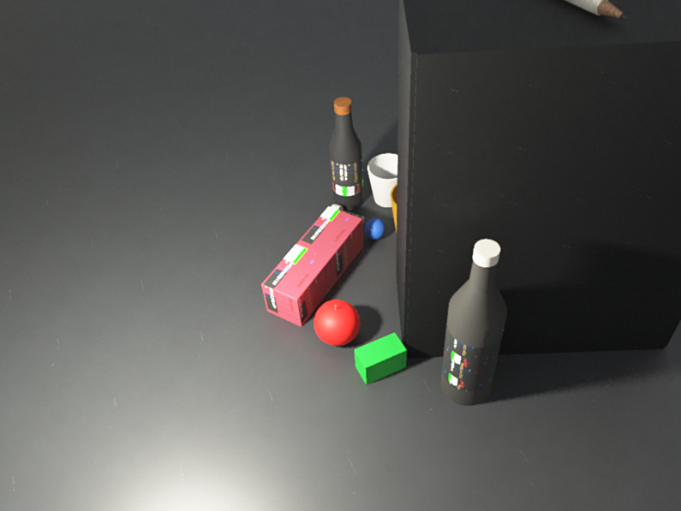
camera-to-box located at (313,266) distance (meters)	1.082
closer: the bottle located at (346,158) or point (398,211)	point (398,211)
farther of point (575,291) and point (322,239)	point (322,239)
